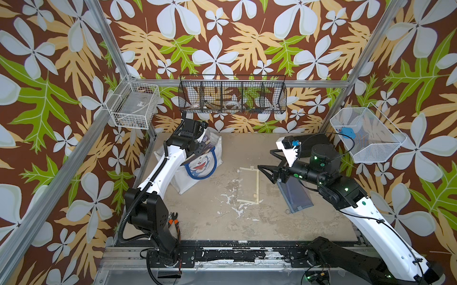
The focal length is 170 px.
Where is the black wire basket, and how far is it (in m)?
(202, 93), 0.986 m
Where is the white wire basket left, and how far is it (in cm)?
(135, 102), 88.1 cm
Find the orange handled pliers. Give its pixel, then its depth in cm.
(174, 216), 87.2 cm
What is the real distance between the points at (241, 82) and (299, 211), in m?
0.732
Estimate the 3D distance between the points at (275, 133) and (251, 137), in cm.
17.0
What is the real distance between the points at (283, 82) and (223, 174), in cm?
61.0
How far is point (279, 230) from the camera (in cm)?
83.8
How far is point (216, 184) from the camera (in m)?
0.985
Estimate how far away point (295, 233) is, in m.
0.829
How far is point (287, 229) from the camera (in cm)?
84.2
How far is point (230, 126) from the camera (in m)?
1.241
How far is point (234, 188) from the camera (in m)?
0.972
